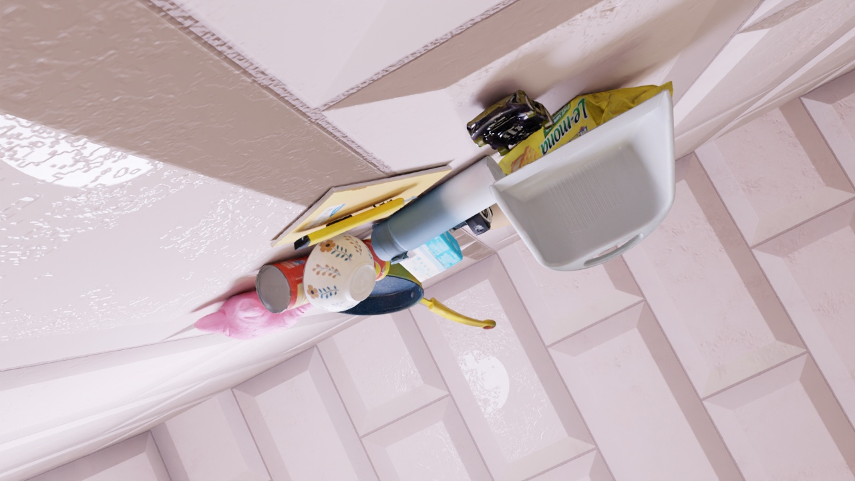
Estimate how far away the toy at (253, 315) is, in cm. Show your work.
Opposite edges: (210, 332), (308, 305)
Real size across the line of sight ≈ 16.0 cm
Size in the image = √((308 - 210)² + (332 - 305)²) = 102 px
Focal length ≈ 610 px
Distance = focal length · real size / size in the image = 610 · 16.0 / 102 = 95.7 cm
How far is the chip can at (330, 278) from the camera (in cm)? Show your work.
Opposite edges: (267, 310), (387, 261)
Real size across the line of sight ≈ 19.4 cm
Size in the image = √((387 - 267)² + (310 - 261)²) = 130 px
Distance = focal length · real size / size in the image = 610 · 19.4 / 130 = 91.0 cm
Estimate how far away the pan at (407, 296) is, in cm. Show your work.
Opposite edges: (348, 310), (496, 325)
Real size across the line of sight ≈ 28.0 cm
Size in the image = √((496 - 348)² + (325 - 310)²) = 149 px
Distance = focal length · real size / size in the image = 610 · 28.0 / 149 = 114.6 cm
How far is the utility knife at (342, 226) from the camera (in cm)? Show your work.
Opposite edges: (293, 245), (405, 201)
Real size across the line of sight ≈ 14.6 cm
Size in the image = √((405 - 293)² + (245 - 201)²) = 120 px
Distance = focal length · real size / size in the image = 610 · 14.6 / 120 = 74.2 cm
